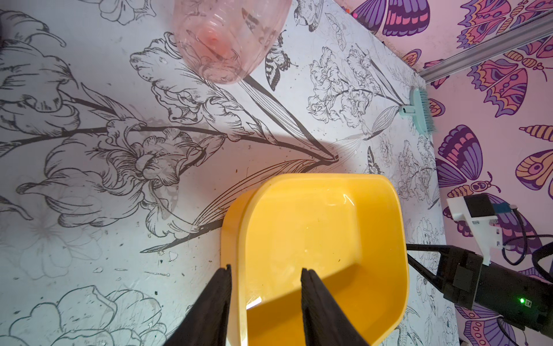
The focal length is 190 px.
Tell me the distance between the camera and the point at x=473, y=104. Report lengths in centimeters. Digits only.
Answer: 53.1
From where this photo was taken, how far away is the point at x=139, y=74? Report lengths in centimeters. Digits only.
Answer: 16.4
As seen in the photo, which lies farther from the camera: the point at x=297, y=20 or the point at x=377, y=39?
Answer: point at x=377, y=39
